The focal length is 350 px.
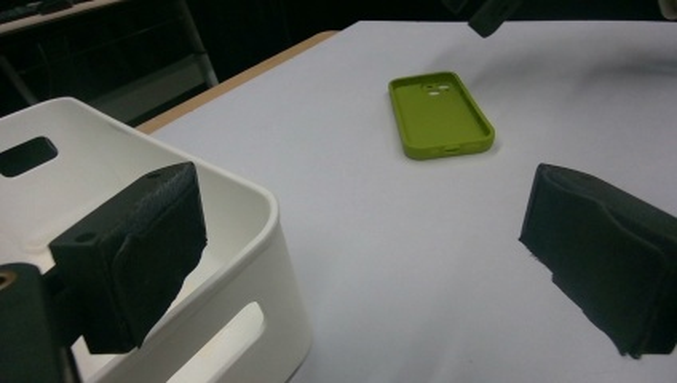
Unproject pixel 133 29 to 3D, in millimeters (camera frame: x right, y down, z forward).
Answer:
(-1034, -821, 1734)

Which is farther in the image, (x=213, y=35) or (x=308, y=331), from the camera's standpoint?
(x=213, y=35)

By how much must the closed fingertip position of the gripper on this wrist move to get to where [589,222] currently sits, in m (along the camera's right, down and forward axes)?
(0.041, 0.004, -0.042)

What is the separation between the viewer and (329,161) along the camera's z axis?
1.031 ft

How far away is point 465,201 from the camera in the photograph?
0.25 metres

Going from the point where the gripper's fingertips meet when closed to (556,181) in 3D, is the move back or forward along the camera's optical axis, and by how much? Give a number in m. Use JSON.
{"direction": "back", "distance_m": 0.033}

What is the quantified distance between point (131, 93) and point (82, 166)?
1.61 metres

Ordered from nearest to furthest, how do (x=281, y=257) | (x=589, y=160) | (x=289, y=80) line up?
(x=281, y=257), (x=589, y=160), (x=289, y=80)

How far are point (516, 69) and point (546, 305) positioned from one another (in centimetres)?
32.2

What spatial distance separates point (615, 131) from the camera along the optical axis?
0.930 feet

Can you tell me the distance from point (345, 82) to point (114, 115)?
158.3cm

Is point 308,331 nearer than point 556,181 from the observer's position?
No

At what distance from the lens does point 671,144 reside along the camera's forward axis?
10.23 inches

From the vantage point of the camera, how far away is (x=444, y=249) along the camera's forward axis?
0.711 feet

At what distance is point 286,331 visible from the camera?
15.0 cm

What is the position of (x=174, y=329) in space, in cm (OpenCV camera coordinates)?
(-4.8, 4.0, 10.1)

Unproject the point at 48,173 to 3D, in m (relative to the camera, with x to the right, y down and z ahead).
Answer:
(-0.238, -0.015, 0.282)

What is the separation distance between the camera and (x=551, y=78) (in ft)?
1.22

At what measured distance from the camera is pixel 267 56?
8.499 feet

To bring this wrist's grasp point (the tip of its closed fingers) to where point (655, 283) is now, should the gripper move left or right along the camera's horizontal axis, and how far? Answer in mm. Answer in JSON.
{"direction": "right", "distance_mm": 43}

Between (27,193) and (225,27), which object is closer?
(27,193)

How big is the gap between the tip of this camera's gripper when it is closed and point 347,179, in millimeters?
179

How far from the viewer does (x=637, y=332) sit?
0.06m

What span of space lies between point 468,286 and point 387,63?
376 millimetres

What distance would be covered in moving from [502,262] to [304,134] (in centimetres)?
22.9

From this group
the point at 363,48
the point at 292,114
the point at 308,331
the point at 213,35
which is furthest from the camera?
the point at 213,35

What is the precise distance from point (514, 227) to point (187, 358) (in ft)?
0.65
